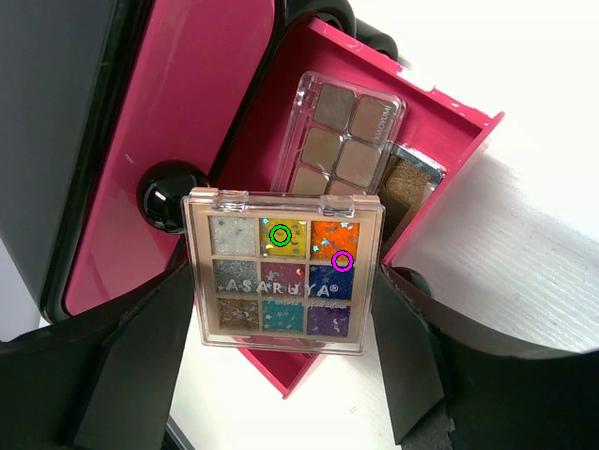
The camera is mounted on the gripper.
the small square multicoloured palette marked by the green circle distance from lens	14 cm
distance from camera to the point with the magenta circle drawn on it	14 cm
